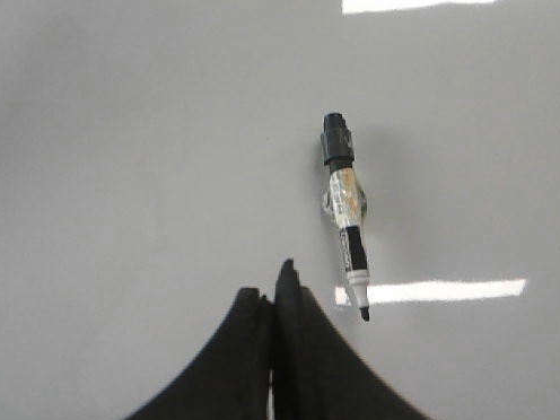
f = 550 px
### Farther one, the point at (326, 325) or the marker pen at (343, 209)?
a) the marker pen at (343, 209)
b) the point at (326, 325)
a)

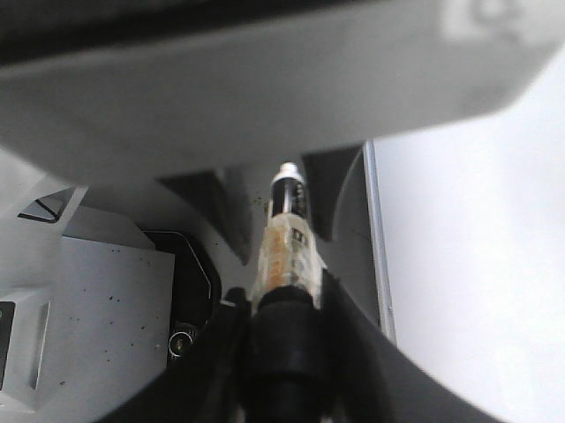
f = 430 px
### Farther one, the point at (386, 190) or the marker at (285, 243)?
a) the point at (386, 190)
b) the marker at (285, 243)
a)

